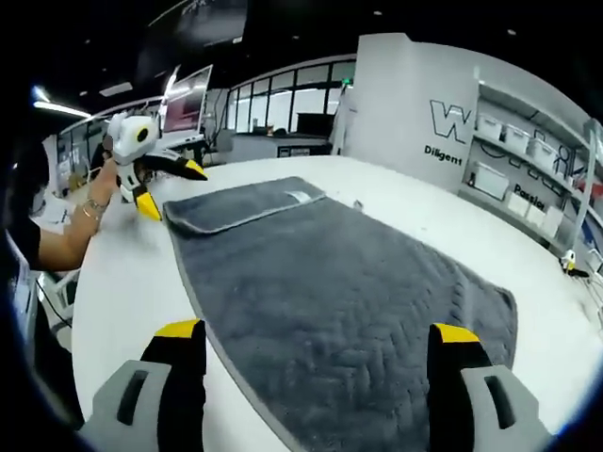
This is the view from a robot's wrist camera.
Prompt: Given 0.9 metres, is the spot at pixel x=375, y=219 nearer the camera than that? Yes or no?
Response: yes

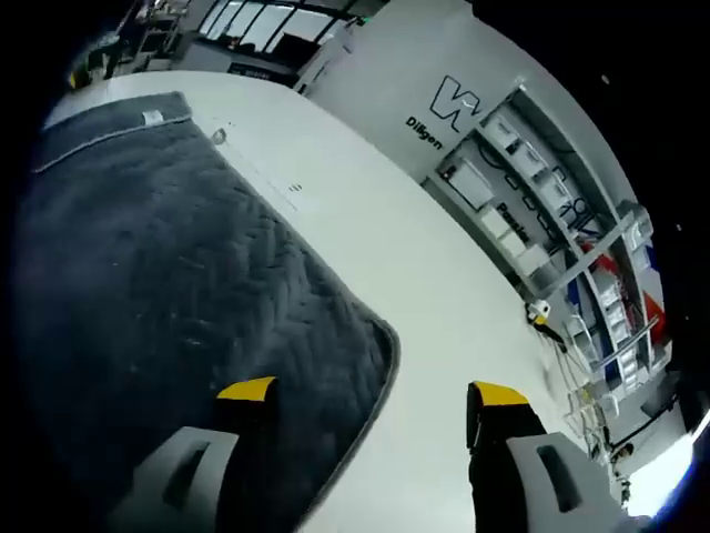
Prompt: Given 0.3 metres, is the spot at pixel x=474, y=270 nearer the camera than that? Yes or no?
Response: no

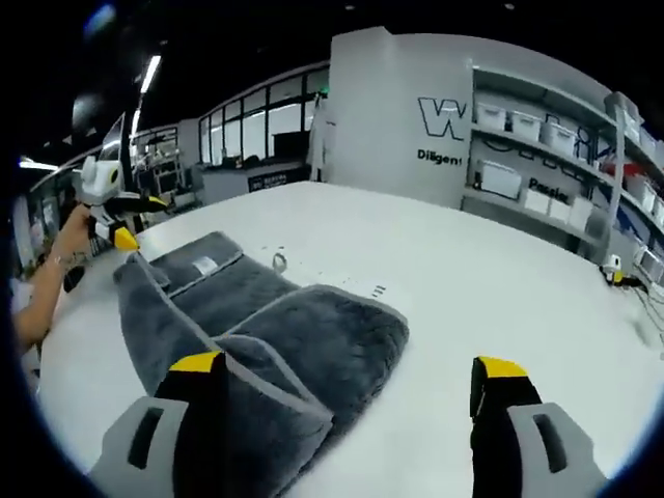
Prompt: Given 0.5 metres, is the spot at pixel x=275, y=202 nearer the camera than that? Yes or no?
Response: no

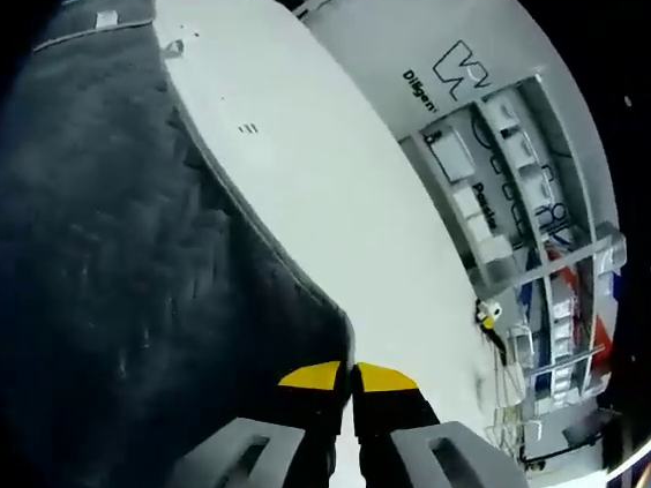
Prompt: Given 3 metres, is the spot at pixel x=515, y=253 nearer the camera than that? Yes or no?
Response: yes

